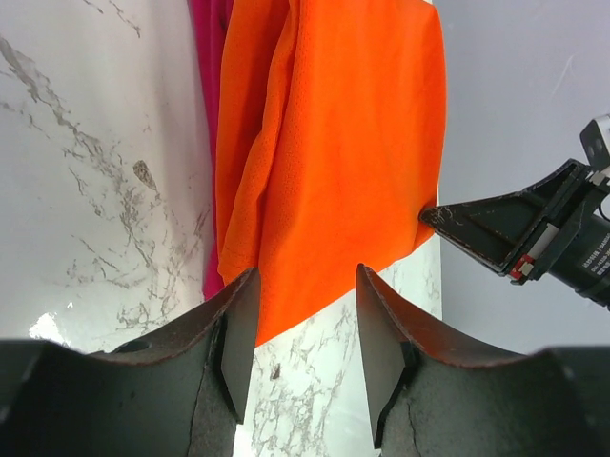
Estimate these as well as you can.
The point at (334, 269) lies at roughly 8 inches from the camera.
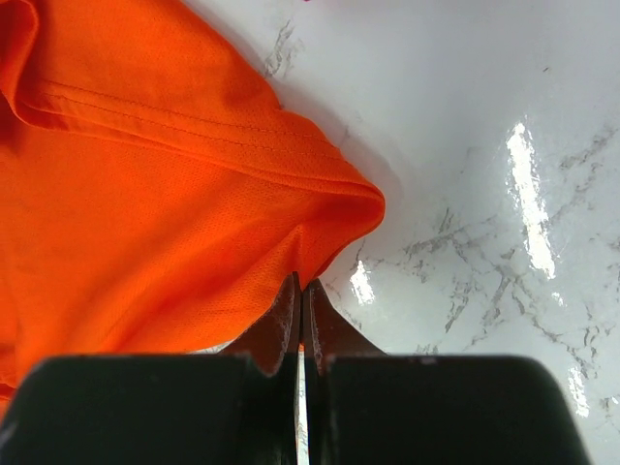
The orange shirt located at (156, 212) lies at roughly 7 inches from the camera.
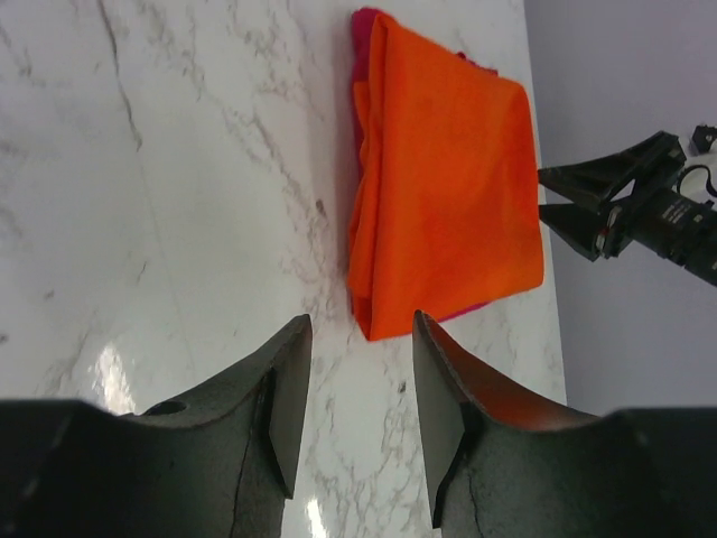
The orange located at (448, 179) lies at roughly 13 inches from the camera.
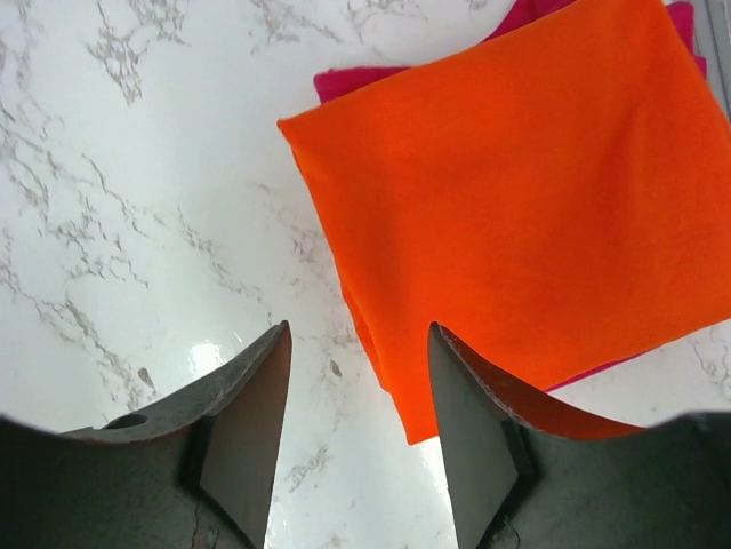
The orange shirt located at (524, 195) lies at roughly 10 inches from the camera.
